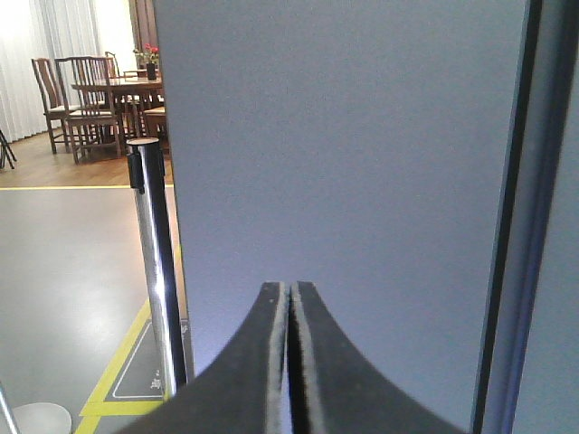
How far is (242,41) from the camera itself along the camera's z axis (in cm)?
48.2

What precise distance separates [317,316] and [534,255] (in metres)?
0.526

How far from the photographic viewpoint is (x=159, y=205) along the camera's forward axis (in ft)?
3.050

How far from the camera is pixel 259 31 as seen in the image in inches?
18.86

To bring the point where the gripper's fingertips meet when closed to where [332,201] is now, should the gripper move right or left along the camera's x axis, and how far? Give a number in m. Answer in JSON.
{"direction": "right", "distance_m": 0.050}

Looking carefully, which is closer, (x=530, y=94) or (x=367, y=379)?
(x=367, y=379)

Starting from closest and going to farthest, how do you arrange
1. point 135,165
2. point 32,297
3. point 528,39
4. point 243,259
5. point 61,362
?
point 528,39, point 243,259, point 135,165, point 61,362, point 32,297

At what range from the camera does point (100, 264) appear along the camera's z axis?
99.05 inches

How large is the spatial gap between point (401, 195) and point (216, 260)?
0.235 meters

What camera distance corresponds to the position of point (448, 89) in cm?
49.1

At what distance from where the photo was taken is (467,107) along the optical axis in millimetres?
497

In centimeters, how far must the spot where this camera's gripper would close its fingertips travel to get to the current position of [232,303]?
46.8

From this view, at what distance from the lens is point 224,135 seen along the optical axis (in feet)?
1.674

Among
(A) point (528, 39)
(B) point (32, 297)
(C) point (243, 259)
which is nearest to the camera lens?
(A) point (528, 39)

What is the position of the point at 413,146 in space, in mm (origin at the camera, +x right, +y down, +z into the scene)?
(141, -62, 517)

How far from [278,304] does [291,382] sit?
0.060 ft

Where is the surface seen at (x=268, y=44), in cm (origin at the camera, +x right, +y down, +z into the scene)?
(-2.3, -16.6, 48.3)

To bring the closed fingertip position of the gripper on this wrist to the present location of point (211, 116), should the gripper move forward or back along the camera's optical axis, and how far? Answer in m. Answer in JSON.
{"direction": "forward", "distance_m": 0.383}

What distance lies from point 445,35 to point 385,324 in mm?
351

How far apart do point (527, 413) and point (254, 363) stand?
0.683 metres

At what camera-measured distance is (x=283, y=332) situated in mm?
94

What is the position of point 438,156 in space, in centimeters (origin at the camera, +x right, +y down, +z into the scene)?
(17.0, -5.1, 52.2)

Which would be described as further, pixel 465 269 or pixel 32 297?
pixel 32 297

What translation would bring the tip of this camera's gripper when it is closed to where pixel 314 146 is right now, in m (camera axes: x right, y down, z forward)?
(0.028, -0.092, 0.396)

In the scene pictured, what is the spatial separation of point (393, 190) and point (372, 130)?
0.076 metres

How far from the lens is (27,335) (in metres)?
1.892

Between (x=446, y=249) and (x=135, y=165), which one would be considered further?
(x=135, y=165)
